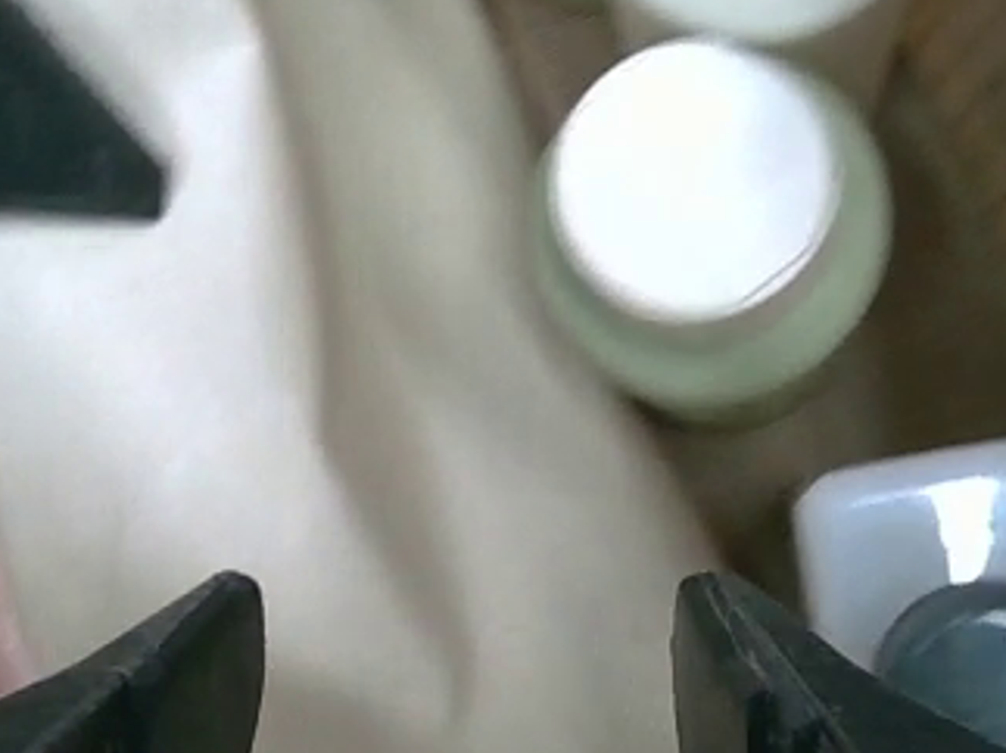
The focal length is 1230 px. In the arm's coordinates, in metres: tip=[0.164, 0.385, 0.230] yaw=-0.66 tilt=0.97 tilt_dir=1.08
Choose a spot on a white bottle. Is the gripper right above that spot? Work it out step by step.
White bottle: pixel (911, 542)
Going straight down, the gripper lands at: (632, 565)
Offset right in the picture ≈ 0.057 m
Offset up in the picture ≈ 0.006 m
Picture right, in the arm's axes = (cos(yaw), sin(yaw)) = (cos(-0.66), sin(-0.66)) = (0.790, -0.613)
Picture up, in the arm's axes = (-sin(yaw), cos(yaw)) = (0.613, 0.790)
Move = offset right · picture right + offset up · picture up = 0.057 · (0.790, -0.613) + 0.006 · (0.613, 0.790) = (0.049, -0.030) m
Target = tip + move = (0.164, 0.385) + (0.049, -0.030) = (0.213, 0.355) m
Length of the move = √(0.049² + (-0.030)²) = 0.057 m
Lined up (within 0.02 m)? 0.057 ≥ 0.02, so no
